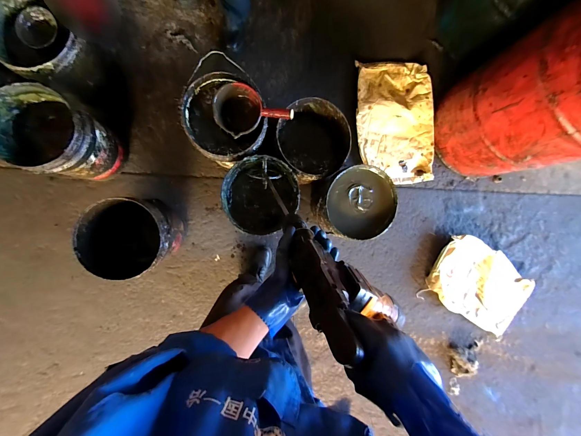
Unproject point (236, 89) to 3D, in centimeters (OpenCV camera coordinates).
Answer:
(-20.4, -48.6, 94.2)

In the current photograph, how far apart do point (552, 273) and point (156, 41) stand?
282.8 cm

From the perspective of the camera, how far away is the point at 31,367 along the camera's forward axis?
1.312 meters

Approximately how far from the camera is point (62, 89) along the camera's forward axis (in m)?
1.004

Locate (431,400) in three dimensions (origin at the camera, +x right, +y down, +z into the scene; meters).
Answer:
(0.160, 0.207, 0.282)

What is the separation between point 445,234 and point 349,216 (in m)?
0.872

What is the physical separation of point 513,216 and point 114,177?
7.891 ft

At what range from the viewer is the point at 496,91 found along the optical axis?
3.521 ft

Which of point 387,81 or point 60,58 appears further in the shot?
point 387,81

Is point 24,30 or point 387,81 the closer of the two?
point 24,30

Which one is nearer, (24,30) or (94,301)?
(24,30)

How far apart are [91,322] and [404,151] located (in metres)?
1.969

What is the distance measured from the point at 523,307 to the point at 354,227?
1.514 metres

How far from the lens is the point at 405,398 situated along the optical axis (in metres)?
0.283

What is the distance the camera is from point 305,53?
138.2 centimetres

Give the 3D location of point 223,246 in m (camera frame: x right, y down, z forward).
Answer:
(-0.362, 0.157, 1.353)

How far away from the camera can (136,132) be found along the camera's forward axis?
1.282 m

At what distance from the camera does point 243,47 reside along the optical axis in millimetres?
1412

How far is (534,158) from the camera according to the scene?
1.125 meters

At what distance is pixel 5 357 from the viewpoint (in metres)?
1.310

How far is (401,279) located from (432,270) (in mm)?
193
